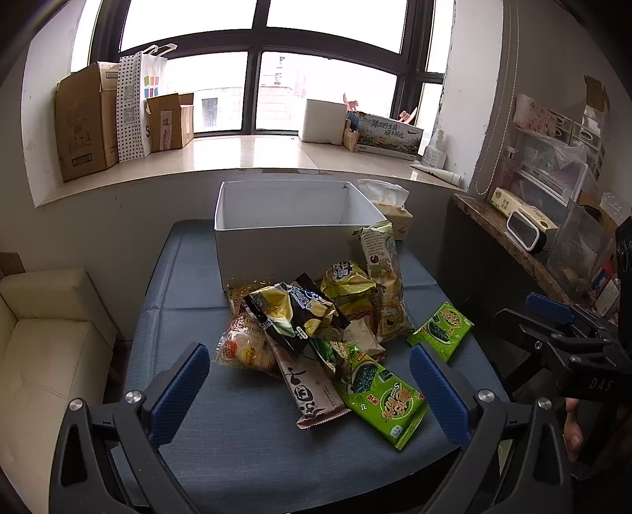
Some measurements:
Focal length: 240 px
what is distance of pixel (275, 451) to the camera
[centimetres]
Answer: About 22 cm.
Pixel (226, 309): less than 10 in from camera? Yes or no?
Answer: No.
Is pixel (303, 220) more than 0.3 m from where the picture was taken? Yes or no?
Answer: Yes.
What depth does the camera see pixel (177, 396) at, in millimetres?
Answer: About 75 mm.
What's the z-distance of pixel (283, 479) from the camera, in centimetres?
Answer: About 19 cm.
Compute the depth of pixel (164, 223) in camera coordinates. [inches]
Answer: About 21 in.
